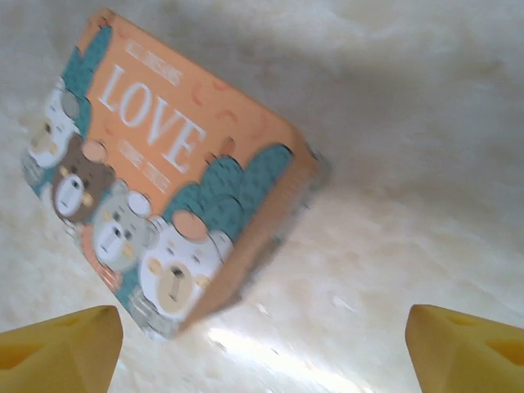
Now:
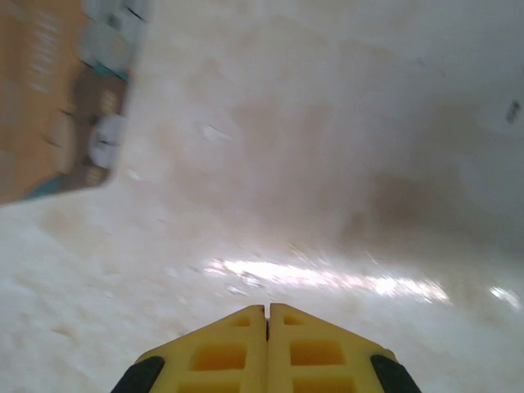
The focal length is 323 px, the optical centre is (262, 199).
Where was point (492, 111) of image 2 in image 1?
out of view
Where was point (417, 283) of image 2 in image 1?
out of view
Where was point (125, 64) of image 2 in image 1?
[284, 232]
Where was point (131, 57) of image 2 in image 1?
[288, 227]
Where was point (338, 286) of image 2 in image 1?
out of view
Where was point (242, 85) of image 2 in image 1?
[374, 279]
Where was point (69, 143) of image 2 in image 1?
[235, 285]
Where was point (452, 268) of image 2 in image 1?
out of view
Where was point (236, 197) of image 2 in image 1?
[347, 356]
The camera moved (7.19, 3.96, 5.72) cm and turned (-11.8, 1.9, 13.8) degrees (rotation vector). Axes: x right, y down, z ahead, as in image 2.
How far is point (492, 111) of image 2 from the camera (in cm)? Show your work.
Match in image 1: out of view, so can't triangulate
Depth ≈ 10.4 cm
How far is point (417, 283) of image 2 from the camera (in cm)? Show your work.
Match in image 1: out of view, so can't triangulate
Depth ≈ 12.4 cm
